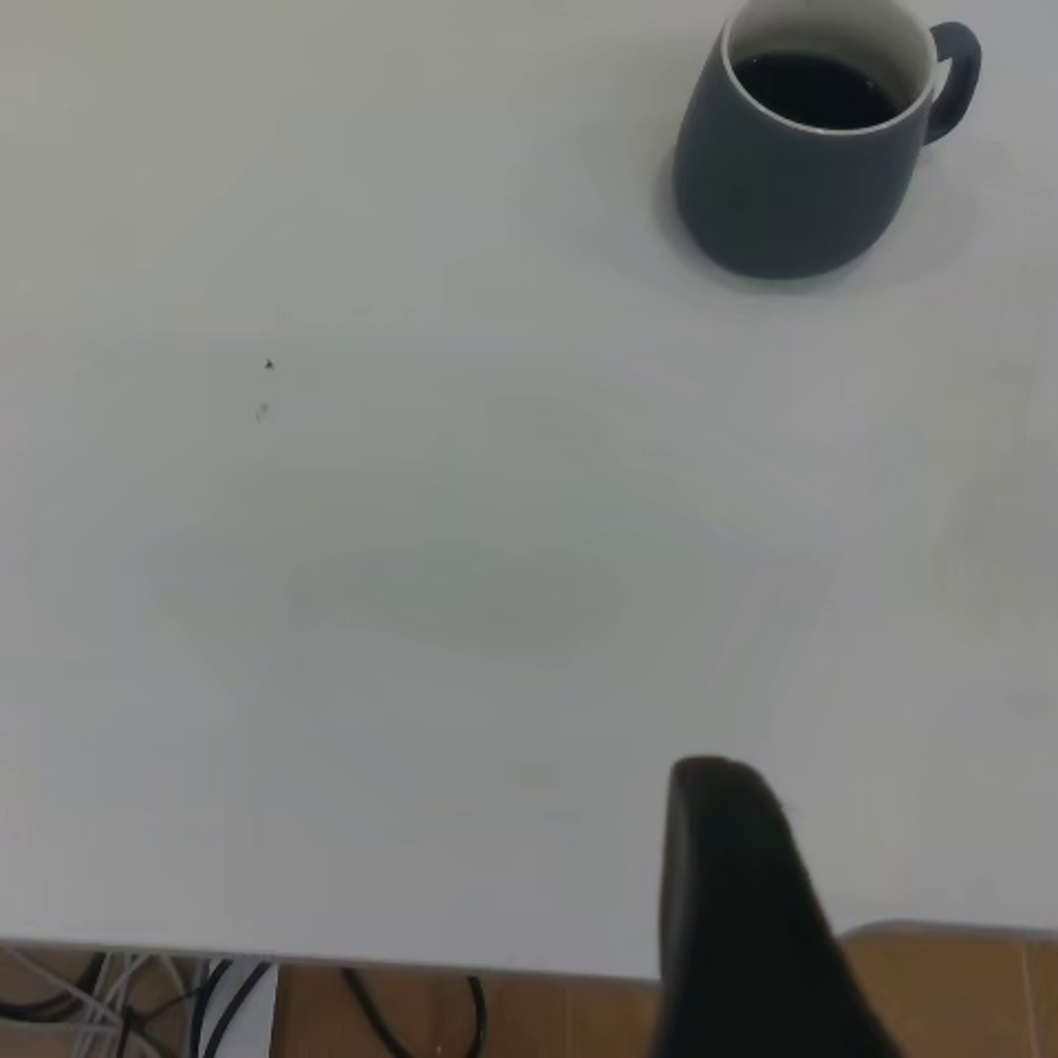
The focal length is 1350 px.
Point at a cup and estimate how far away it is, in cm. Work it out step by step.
Pixel: (787, 186)
Edge pixels: (694, 90), (911, 172)
Size in pixels = √((911 - 694)² + (172 - 90)²) = 232 px
Real size ≈ 8.9 cm
Distance = focal length · real size / size in pixels = 1350 · 8.9 / 232 = 51.8 cm
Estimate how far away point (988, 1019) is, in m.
1.34
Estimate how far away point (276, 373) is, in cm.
54.8
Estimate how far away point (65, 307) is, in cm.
56.3
